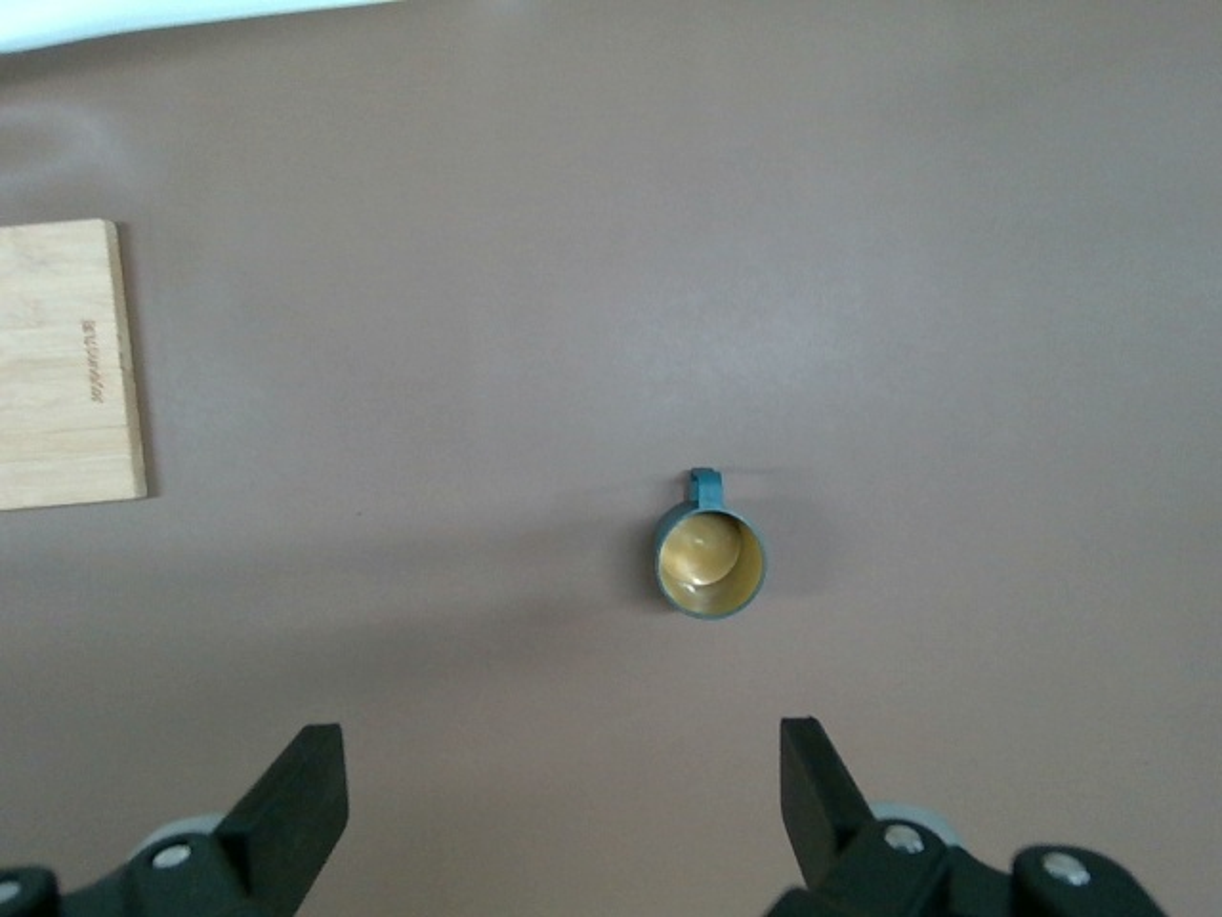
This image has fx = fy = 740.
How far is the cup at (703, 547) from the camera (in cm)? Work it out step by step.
Real size ≈ 8.7 cm
Opposite edges: (656, 577), (747, 520)
Size in the image = sqrt((747 - 656)^2 + (577 - 520)^2) = 107 px
Depth = focal length * real size / size in the image = 740 * 8.7 / 107 = 60.2 cm
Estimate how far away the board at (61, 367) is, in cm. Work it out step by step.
Real size ≈ 23.7 cm
Opposite edges: (48, 223), (74, 503)
Size in the image = sqrt((74 - 48)^2 + (503 - 223)^2) = 281 px
Depth = focal length * real size / size in the image = 740 * 23.7 / 281 = 62.4 cm
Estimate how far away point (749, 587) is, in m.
0.583
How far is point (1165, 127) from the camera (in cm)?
60.2
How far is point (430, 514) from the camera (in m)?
0.636
